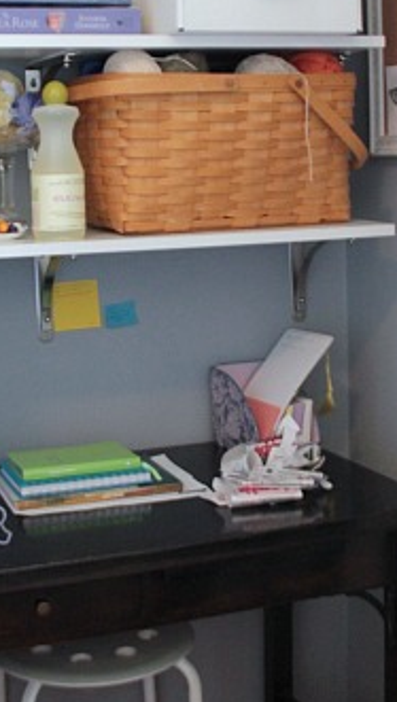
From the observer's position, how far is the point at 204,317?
7.75 ft

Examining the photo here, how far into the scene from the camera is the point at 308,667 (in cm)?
257

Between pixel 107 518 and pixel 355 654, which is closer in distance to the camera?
pixel 107 518

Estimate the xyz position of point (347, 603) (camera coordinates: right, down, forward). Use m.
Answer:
(0.30, 0.51, 2.56)

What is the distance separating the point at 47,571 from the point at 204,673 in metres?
0.85

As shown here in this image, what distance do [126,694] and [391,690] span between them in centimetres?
62

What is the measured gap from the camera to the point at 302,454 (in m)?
2.13

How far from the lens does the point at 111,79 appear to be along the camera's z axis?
191 cm

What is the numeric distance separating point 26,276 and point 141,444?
39 centimetres

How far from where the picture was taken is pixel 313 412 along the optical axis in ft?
7.40

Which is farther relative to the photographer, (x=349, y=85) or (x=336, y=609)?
(x=336, y=609)

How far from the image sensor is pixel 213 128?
1.96m

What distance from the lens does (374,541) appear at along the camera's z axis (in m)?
1.95

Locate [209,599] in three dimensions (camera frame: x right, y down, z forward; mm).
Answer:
(15, 365, 1854)

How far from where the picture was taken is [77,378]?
228 cm

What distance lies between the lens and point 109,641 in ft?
6.73

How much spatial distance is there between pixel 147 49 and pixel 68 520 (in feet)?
2.55

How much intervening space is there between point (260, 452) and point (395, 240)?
1.58ft

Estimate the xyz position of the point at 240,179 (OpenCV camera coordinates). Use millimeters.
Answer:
(70, -281, 2005)

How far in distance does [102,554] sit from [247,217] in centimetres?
62

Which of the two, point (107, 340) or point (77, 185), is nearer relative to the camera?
point (77, 185)
